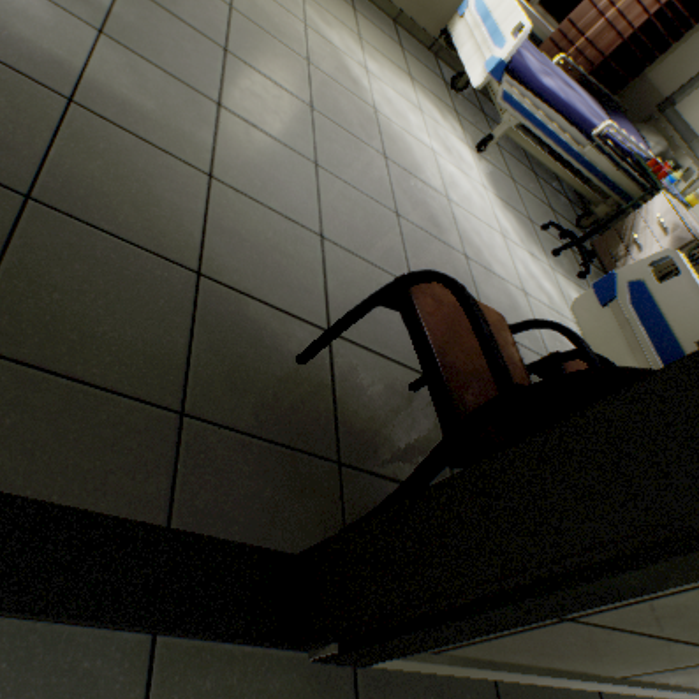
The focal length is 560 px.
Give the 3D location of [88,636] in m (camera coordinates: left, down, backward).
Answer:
(0.48, 0.52, -0.99)

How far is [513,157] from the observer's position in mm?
4966

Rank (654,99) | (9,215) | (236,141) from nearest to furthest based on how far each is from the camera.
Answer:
(9,215) < (236,141) < (654,99)

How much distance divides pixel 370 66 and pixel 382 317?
243 centimetres

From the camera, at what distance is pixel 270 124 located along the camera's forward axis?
2.49m

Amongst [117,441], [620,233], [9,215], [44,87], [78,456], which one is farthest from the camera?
[620,233]

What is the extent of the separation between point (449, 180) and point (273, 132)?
58.7 inches

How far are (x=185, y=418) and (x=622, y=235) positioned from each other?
4085 mm

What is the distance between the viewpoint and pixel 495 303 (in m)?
3.01

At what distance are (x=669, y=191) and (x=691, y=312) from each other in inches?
80.8

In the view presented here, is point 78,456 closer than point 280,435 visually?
Yes

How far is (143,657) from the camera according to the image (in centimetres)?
103

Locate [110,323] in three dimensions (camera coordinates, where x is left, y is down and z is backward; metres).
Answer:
(0.61, -0.07, -1.38)

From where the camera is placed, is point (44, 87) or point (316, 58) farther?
point (316, 58)

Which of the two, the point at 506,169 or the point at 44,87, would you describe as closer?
the point at 44,87

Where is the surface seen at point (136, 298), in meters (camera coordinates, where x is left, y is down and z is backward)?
(0.58, -0.14, -1.47)

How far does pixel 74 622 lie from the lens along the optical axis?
97 cm

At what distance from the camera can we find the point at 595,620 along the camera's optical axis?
3.83 ft

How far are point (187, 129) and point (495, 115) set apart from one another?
413cm

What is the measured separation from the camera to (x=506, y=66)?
3823 millimetres

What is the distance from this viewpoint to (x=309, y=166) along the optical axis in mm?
2513

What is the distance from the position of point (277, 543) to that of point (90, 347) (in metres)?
0.65

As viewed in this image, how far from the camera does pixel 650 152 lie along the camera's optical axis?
4.69m
